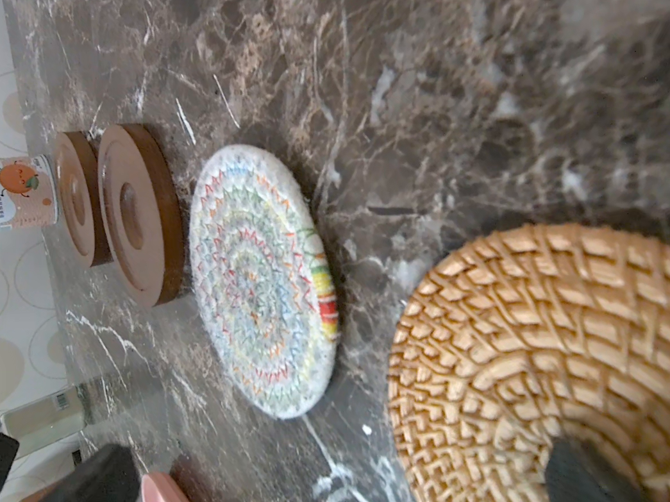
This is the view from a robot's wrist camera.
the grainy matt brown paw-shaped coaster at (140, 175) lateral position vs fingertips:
left 113 millimeters
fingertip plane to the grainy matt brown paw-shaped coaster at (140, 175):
171 millimeters
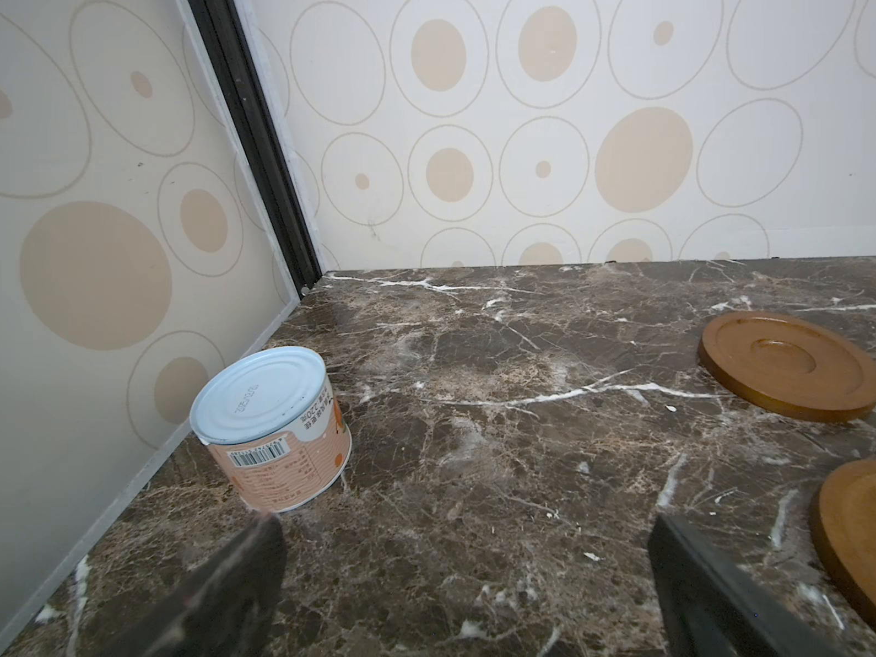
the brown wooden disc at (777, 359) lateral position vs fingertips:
right 240 millimeters
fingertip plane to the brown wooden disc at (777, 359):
180 millimeters
